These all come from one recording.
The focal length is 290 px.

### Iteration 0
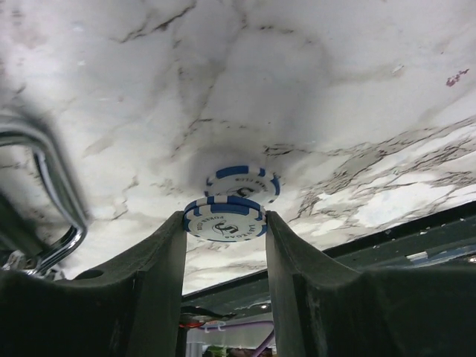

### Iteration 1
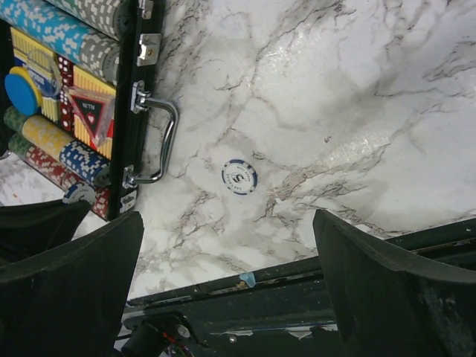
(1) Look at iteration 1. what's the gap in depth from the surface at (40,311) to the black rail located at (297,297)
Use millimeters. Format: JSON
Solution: {"estimate_mm": 276}
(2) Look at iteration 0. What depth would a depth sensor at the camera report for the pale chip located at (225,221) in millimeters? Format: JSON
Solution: {"estimate_mm": 134}
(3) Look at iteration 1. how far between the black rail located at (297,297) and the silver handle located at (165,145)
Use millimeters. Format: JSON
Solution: {"estimate_mm": 236}
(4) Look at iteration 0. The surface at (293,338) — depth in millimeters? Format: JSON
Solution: {"estimate_mm": 82}
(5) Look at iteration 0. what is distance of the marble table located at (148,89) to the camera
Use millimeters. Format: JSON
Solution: {"estimate_mm": 102}
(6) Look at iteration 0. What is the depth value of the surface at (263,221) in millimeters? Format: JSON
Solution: {"estimate_mm": 134}
